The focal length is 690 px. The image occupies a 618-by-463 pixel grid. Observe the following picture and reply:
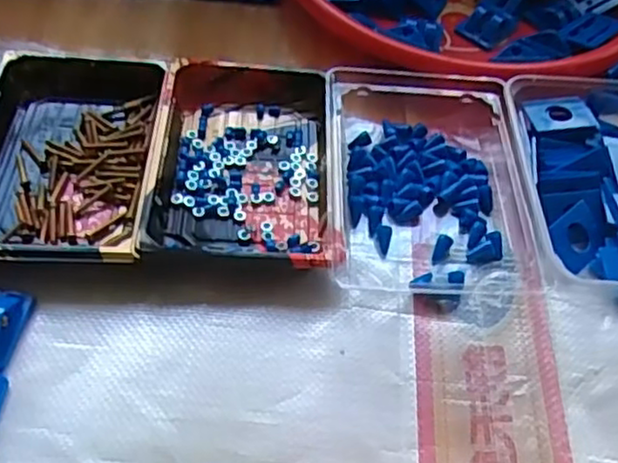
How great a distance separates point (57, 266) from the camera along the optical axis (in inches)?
14.62

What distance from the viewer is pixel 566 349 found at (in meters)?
0.364

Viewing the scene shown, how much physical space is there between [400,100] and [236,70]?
117mm

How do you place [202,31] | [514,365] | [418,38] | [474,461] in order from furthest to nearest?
[202,31] → [418,38] → [514,365] → [474,461]

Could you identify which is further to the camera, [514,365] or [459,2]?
[459,2]

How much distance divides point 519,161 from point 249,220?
16.6 centimetres

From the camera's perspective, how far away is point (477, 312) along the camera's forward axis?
37.6cm

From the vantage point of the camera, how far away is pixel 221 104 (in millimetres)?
468

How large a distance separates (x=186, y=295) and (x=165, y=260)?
2.2 centimetres

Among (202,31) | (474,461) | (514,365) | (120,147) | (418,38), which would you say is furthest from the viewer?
(202,31)

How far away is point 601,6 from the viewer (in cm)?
55.1

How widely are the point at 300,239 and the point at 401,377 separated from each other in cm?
10.1

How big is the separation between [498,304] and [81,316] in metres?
0.226

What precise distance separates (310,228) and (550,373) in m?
0.157

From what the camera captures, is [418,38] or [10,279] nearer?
[10,279]

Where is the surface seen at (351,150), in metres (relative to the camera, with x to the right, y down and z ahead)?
(0.028, -0.052, 0.446)

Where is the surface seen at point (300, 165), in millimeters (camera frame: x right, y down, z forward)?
(-5, -42, 438)

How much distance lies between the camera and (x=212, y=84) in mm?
468

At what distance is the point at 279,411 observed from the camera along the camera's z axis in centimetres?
33.2

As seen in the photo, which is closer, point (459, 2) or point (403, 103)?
point (403, 103)

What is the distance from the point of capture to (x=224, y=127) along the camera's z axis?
0.453 metres

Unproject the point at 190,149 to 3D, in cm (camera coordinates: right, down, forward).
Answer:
(-7.4, -5.2, 43.6)

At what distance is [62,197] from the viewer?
412 millimetres
